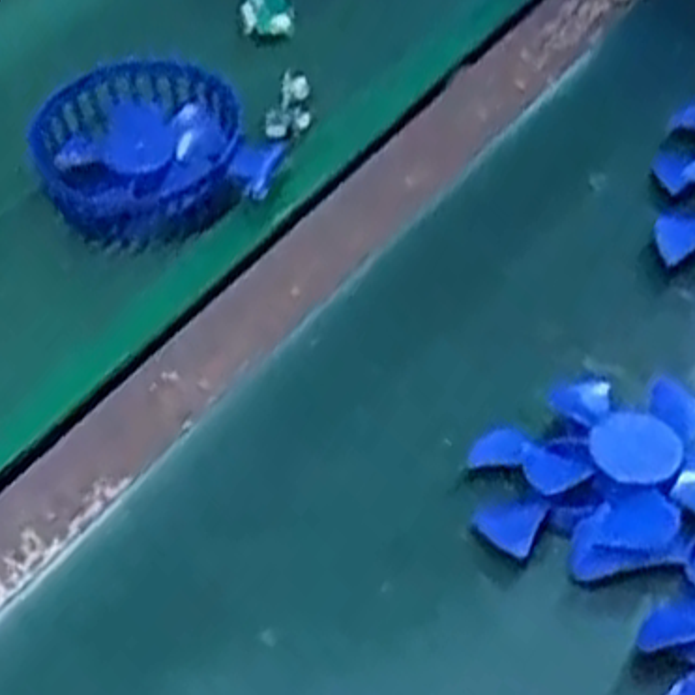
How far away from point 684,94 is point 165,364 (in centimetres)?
26.5

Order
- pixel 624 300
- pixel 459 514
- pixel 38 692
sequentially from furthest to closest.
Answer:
pixel 624 300 > pixel 459 514 > pixel 38 692

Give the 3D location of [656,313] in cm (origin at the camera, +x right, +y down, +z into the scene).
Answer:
(11.8, -1.3, 53.0)

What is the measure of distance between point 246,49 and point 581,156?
17.0 cm

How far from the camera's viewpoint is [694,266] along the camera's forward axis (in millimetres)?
536

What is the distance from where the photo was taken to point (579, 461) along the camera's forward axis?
0.464m

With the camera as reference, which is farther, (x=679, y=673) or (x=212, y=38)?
(x=212, y=38)

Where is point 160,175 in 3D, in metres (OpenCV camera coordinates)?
(-0.077, -0.070, 0.567)

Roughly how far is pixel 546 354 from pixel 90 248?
0.636 ft

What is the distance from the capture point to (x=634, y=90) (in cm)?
61.5

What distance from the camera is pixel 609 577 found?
1.489 feet

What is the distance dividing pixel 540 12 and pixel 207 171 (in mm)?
188

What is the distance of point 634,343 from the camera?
1.712 ft

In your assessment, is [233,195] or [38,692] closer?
[38,692]

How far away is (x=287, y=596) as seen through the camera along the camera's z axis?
0.463m

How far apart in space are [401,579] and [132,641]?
0.092 m

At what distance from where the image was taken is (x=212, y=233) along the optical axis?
569 mm

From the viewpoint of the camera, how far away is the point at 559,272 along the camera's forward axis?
52.8 centimetres

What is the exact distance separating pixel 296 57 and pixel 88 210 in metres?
0.138

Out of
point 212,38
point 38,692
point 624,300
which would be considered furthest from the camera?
point 212,38

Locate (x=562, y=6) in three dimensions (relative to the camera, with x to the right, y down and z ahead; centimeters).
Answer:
(9.9, -15.7, 64.7)

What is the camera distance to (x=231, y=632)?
45.4 cm

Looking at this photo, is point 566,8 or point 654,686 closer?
point 654,686
